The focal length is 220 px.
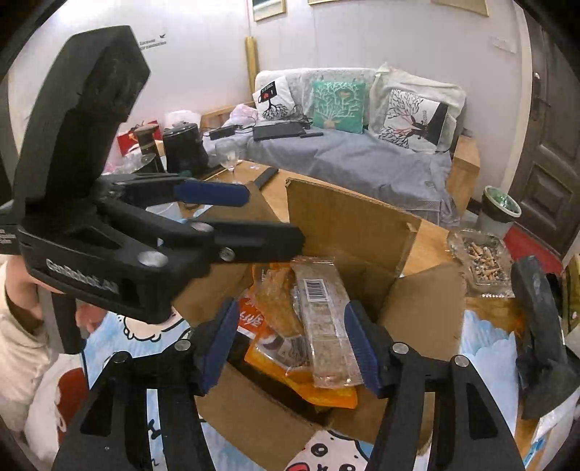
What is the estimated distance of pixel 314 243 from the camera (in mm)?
244

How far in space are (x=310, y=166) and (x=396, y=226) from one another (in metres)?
0.97

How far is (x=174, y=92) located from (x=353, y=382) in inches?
81.06

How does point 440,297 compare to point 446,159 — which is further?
point 446,159

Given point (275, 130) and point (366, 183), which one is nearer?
point (366, 183)

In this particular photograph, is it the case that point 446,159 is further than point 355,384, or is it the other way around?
point 446,159

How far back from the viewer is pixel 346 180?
36.67 inches

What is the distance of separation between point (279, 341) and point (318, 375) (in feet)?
0.14

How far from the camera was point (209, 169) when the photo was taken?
0.65m

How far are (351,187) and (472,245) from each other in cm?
64.4

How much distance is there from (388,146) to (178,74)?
170.9cm

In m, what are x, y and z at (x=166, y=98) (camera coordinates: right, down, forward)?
(-0.986, -1.201, 1.301)

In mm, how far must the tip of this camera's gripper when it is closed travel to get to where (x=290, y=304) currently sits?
55

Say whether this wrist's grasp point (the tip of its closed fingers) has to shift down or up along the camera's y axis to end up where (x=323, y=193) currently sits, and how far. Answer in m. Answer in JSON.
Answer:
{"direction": "up", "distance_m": 0.085}

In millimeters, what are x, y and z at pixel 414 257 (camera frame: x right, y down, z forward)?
(227, 19, 360)

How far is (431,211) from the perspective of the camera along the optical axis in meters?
0.74

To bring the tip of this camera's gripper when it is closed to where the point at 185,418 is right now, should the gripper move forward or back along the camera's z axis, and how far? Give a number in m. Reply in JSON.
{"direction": "back", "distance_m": 0.088}

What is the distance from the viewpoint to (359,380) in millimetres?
114

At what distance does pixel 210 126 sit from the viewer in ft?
5.37

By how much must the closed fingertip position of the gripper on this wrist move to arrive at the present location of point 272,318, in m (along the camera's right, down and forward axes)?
(-0.014, 0.019, 0.039)

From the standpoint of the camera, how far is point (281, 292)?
0.19 m

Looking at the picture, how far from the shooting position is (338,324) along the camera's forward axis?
0.15 metres

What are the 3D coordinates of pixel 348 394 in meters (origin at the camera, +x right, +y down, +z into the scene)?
(0.036, 0.090, 0.111)

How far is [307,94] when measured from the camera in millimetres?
1422

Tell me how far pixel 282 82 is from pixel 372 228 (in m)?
1.89

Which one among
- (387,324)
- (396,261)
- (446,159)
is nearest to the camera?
(387,324)

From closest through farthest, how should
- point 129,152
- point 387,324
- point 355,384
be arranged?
point 355,384
point 387,324
point 129,152
